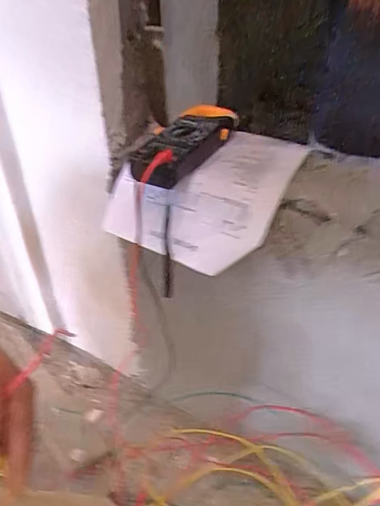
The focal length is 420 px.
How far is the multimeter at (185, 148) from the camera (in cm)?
54.1
